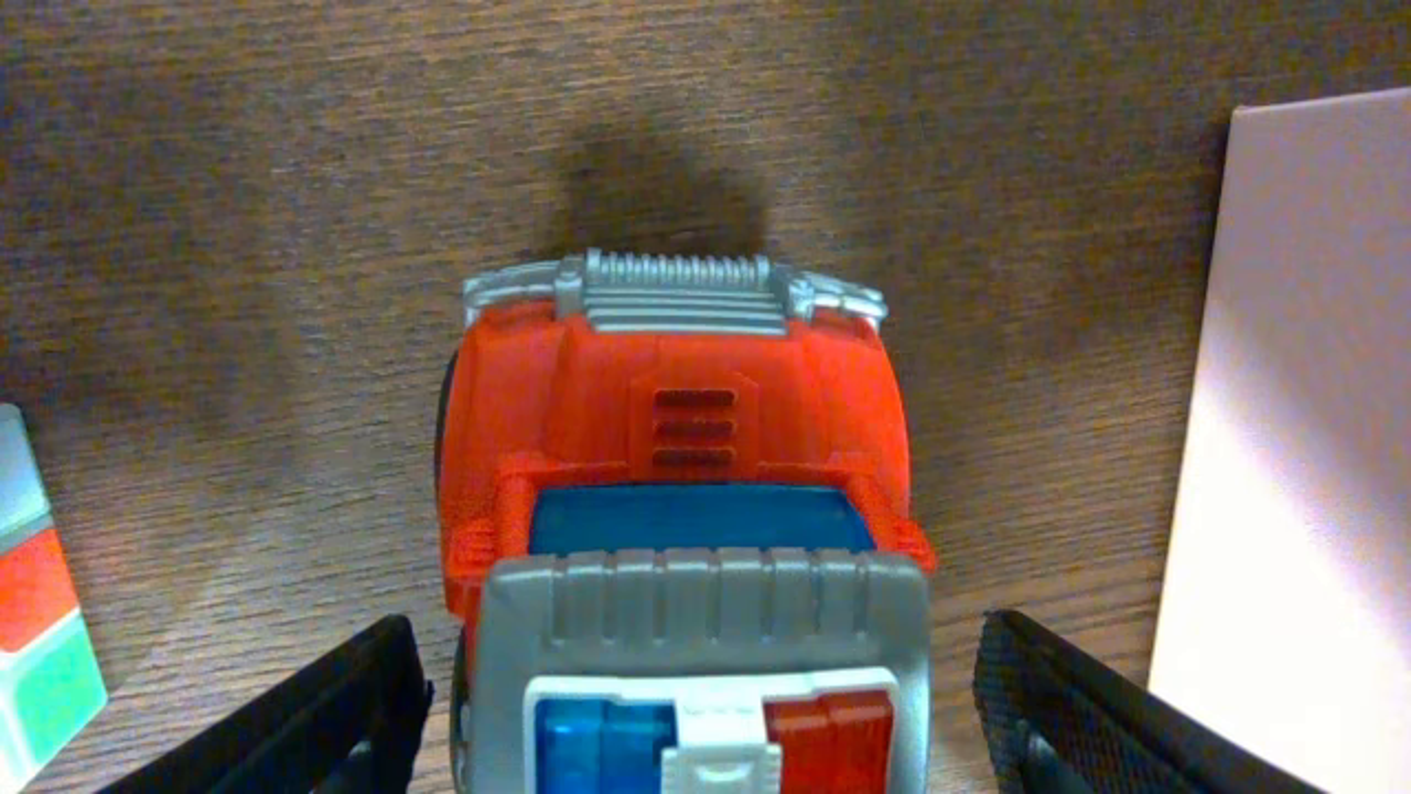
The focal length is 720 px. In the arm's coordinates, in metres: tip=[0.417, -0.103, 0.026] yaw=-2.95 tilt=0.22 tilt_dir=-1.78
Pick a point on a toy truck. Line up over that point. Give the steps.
Toy truck: pixel (688, 561)
Where the gripper would land: (686, 535)
Gap right in the picture ≈ -0.004 m
Gap up in the picture ≈ 0.029 m (measured in the arm's xy plane; from this camera angle, the point appears below the landing spot)
Picture right, in the arm's axes = (cos(yaw), sin(yaw)) = (cos(-2.95), sin(-2.95)) = (-0.982, -0.190)
Picture up, in the arm's axes = (-sin(yaw), cos(yaw)) = (0.190, -0.982)
Move = gap right × picture right + gap up × picture up = -0.004 × (-0.982, -0.190) + 0.029 × (0.190, -0.982) = (0.009, -0.028) m
Goal = tip + move = (0.417, -0.103) + (0.009, -0.028) = (0.426, -0.131) m
Length of the move = √(0.009² + (-0.028)²) = 0.029 m
Lined up before the move (within 0.02 m)? 0.029 ≥ 0.02, so no
